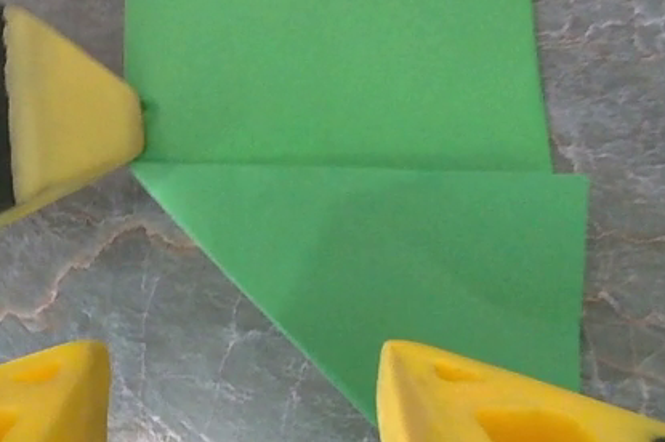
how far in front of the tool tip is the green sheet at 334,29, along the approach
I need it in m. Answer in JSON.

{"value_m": 0.089}

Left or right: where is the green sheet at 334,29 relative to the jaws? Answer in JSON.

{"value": "right"}

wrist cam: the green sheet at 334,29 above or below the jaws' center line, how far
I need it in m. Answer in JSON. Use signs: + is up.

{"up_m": 0.026}

